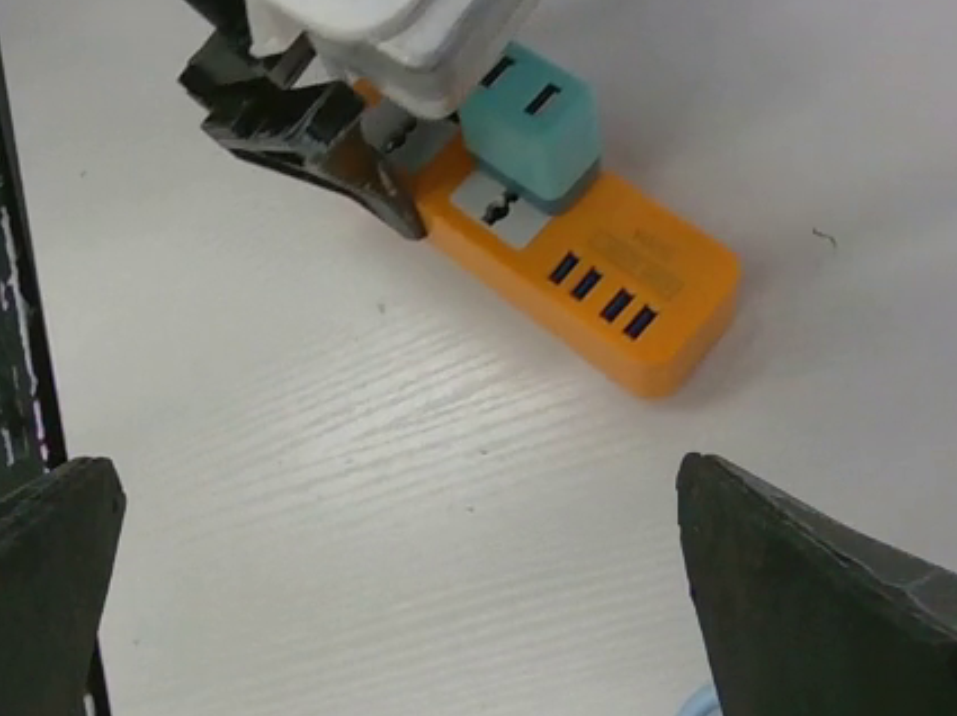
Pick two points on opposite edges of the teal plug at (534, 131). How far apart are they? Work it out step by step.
Real size: about 4.0 cm
Opposite edges: (498, 178), (577, 77)
Size in pixels = sqrt((577 - 498)^2 + (178 - 77)^2) = 128 px
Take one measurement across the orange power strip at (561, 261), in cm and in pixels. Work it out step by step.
Real size: about 5.3 cm
Opposite edges: (525, 310), (622, 181)
Size in pixels = sqrt((622 - 525)^2 + (310 - 181)^2) = 161 px
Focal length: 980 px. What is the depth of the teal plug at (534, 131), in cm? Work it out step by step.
Distance = focal length * real size / size in pixels = 980 * 4.0 / 128 = 30.6 cm
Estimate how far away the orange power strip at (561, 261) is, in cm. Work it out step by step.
Distance = focal length * real size / size in pixels = 980 * 5.3 / 161 = 32.3 cm
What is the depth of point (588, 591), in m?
0.33
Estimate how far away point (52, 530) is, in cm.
12.1
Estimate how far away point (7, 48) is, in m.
0.48
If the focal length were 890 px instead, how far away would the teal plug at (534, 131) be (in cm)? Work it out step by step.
Distance = focal length * real size / size in pixels = 890 * 4.0 / 128 = 27.8 cm
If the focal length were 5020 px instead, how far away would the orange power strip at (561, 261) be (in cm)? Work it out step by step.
Distance = focal length * real size / size in pixels = 5020 * 5.3 / 161 = 165.3 cm
